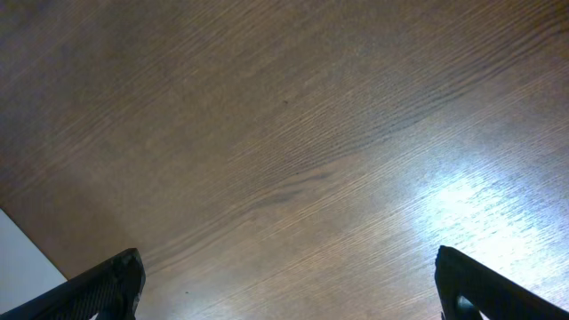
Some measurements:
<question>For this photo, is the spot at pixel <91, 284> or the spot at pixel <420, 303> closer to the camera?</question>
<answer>spot at pixel <91, 284></answer>
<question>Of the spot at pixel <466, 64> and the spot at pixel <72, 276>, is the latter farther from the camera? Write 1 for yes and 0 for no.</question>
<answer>1</answer>
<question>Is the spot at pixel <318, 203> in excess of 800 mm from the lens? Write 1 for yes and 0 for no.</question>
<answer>0</answer>
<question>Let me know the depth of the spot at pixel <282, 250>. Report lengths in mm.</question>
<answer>339</answer>
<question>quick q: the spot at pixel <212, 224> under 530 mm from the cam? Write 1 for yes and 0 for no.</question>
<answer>1</answer>
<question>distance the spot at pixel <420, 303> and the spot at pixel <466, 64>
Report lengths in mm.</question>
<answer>272</answer>
